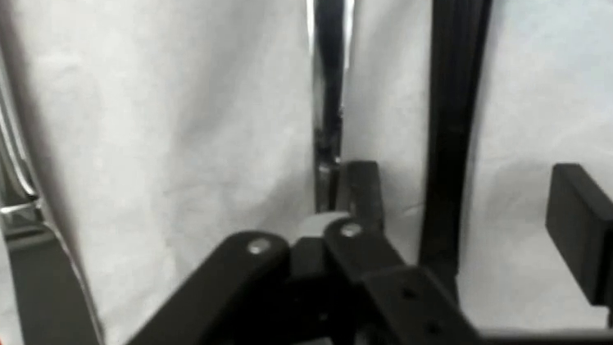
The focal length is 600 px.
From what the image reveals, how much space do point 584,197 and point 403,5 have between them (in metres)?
0.066

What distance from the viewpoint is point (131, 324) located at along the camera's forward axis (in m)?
0.177

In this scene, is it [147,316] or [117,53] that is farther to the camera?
[147,316]

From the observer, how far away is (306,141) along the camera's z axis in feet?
0.525

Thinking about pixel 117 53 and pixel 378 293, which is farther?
pixel 117 53

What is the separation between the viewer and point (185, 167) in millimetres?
160

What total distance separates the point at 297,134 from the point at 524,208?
0.070 meters

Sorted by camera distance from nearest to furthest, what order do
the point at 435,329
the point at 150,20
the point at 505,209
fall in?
the point at 435,329 → the point at 150,20 → the point at 505,209

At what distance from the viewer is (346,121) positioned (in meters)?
0.161

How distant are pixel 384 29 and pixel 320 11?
0.017 metres

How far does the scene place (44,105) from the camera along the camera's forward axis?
0.518ft

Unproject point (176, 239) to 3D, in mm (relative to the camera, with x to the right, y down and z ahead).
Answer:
(-35, 18, 168)

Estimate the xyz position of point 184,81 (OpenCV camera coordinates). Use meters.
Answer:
(-0.031, -0.023, 0.155)

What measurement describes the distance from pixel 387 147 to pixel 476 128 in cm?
2.6

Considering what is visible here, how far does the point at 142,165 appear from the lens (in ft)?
0.528

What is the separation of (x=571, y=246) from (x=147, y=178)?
0.111 metres

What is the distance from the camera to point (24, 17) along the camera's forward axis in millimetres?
151

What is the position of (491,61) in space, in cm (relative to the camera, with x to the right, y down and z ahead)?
(5.0, -3.0, 15.8)

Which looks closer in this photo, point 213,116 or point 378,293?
point 378,293

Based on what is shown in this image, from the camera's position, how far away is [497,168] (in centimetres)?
16.8

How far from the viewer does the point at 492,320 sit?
18.3 cm

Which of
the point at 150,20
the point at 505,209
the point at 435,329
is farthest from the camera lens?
the point at 505,209

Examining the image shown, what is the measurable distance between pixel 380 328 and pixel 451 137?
0.267 ft
